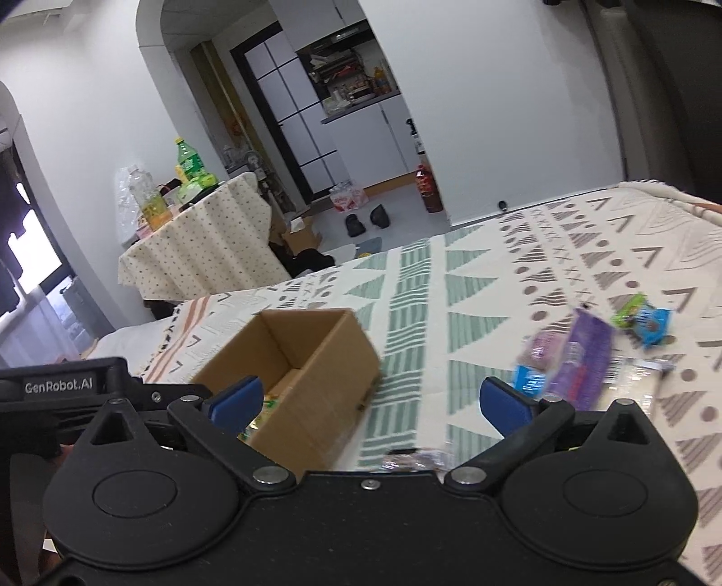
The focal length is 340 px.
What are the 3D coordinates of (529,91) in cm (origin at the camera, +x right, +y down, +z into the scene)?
(66.6, -86.2, 110.9)

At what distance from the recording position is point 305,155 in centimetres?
316.4

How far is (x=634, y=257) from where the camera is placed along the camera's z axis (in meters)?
0.323

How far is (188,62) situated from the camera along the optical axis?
2421 millimetres

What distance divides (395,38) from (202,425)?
1.505 metres

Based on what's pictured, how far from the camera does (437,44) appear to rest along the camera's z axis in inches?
42.30

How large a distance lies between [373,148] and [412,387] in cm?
256.1

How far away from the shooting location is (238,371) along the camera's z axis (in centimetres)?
37.9

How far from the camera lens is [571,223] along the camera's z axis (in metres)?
0.437

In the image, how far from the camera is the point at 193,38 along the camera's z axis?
2.201 meters

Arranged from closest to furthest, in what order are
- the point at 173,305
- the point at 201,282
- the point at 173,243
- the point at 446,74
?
1. the point at 173,243
2. the point at 201,282
3. the point at 446,74
4. the point at 173,305

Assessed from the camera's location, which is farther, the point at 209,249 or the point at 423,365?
the point at 209,249

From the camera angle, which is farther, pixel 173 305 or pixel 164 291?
pixel 173 305

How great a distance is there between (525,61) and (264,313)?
140.4cm

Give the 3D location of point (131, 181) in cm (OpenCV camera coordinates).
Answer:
(-73.1, -34.9, 79.4)

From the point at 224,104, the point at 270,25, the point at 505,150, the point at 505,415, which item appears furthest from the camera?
the point at 224,104

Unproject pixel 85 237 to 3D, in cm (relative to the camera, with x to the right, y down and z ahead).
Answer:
(-150.8, -31.1, 128.3)

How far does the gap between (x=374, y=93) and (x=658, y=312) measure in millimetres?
2854

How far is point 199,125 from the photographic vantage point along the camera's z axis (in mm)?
1645

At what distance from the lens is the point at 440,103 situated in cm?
123.3

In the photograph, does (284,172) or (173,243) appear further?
(284,172)

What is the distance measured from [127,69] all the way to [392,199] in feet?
6.857

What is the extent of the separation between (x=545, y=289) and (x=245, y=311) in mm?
591
